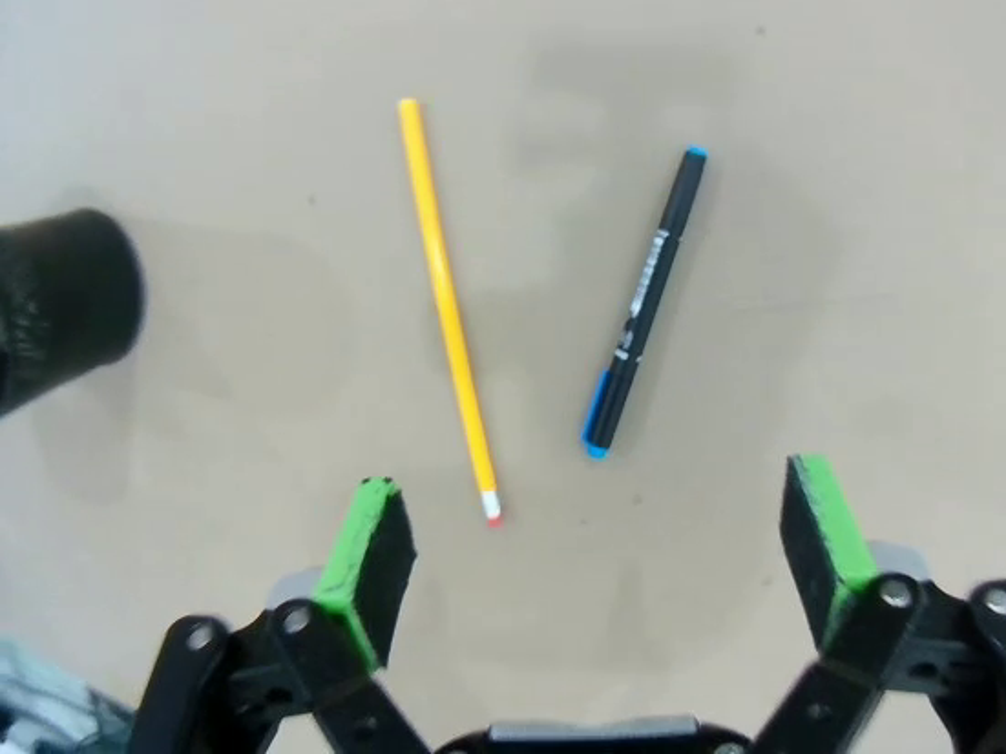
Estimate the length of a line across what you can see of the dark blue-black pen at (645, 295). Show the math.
True size ≈ 13.1 cm
Opposite edges: (590, 454), (697, 149)
Apparent size = √((697 − 590)² + (454 − 149)²) = 323 px
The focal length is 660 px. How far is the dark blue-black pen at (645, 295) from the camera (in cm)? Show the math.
Depth = focal length × true size ÷ apparent size = 660 × 13.1 ÷ 323 = 26.8 cm
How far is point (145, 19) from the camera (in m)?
0.234
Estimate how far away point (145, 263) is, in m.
0.262
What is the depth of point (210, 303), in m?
0.267
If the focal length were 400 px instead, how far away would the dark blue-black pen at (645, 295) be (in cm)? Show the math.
Depth = focal length × true size ÷ apparent size = 400 × 13.1 ÷ 323 = 16.2 cm
